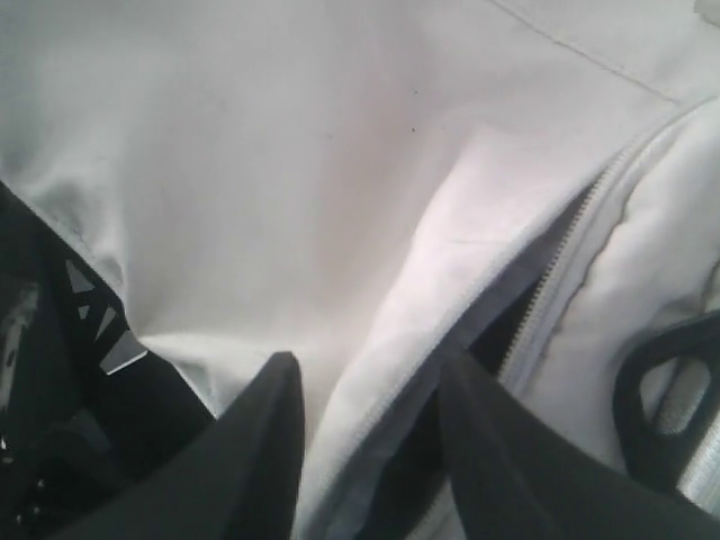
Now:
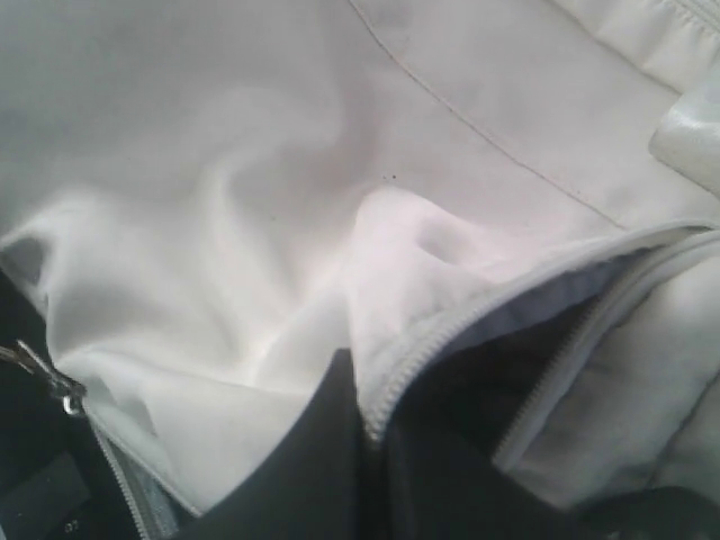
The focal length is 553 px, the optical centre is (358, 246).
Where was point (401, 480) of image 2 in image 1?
on the gripper
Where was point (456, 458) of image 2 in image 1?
on the gripper
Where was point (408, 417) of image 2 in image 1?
on the gripper
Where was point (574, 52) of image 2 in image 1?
out of view
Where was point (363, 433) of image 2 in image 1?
on the gripper
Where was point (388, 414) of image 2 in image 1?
on the gripper
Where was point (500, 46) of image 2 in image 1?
out of view
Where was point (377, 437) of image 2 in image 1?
on the gripper
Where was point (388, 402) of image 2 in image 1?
on the gripper
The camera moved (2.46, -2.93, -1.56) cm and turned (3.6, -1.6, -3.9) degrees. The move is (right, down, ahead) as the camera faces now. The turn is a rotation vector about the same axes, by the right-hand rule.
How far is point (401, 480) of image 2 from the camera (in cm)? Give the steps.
Same point in image 1: it moves with the camera, so can't triangulate
Depth: about 7.1 cm
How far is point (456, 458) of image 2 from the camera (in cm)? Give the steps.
Same point in image 1: it moves with the camera, so can't triangulate
Depth: about 7.6 cm
